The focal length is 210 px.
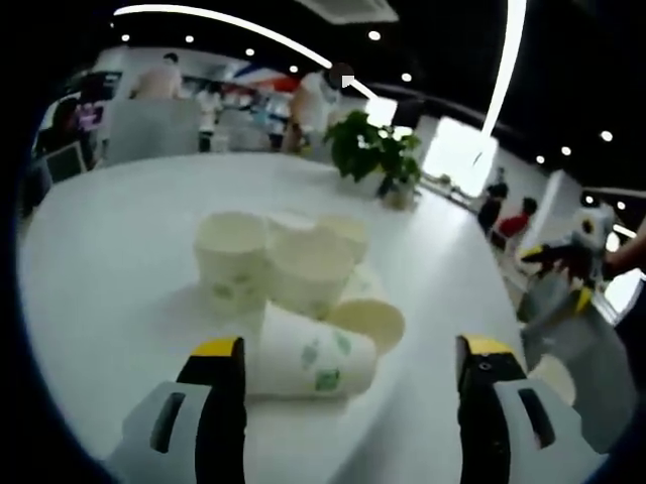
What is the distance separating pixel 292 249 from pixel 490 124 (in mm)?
5192

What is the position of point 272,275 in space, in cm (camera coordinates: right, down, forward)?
(-5.4, 2.1, 15.4)

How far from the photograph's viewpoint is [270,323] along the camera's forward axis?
0.390ft

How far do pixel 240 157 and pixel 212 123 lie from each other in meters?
2.14

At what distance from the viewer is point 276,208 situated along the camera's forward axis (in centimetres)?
45.0

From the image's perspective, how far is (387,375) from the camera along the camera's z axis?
7.26 inches

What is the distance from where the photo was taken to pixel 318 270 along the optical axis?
16.8 centimetres

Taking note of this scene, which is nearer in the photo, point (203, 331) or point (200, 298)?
point (203, 331)

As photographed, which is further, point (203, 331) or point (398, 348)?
point (398, 348)

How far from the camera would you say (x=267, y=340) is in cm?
11.1

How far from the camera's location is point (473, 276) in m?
0.47

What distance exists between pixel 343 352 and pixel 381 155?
2.167 feet

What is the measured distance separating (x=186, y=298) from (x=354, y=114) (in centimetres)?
75.2

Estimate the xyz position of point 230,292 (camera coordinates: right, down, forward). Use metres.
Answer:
(-0.100, 0.040, 0.167)

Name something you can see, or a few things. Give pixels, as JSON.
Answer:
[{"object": "lone cup", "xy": [550, 376]}]

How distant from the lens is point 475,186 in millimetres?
4365

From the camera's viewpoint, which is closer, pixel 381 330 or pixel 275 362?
pixel 275 362

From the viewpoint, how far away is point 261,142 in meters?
2.23
